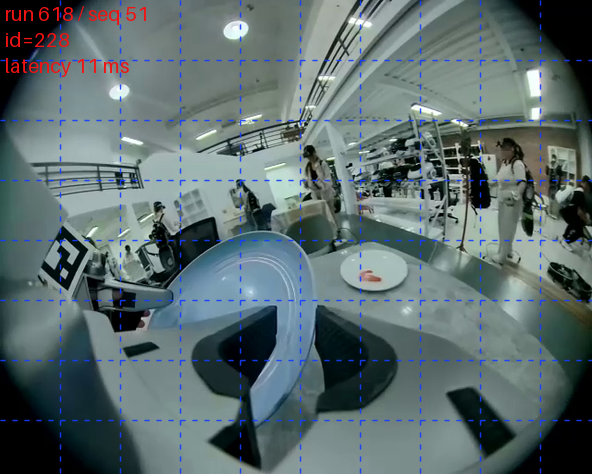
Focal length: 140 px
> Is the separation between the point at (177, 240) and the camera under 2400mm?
Yes.
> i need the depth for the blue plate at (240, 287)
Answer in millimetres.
155mm.
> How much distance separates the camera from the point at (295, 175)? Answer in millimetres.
5728mm.
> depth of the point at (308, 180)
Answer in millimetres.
1928mm.
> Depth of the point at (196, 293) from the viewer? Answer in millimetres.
158mm.
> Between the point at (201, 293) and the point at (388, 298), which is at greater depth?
The point at (388, 298).
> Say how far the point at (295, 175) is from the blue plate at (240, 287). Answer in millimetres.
6240mm.
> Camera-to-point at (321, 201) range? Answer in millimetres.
1711mm.
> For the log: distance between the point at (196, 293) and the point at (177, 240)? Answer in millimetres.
1385mm.
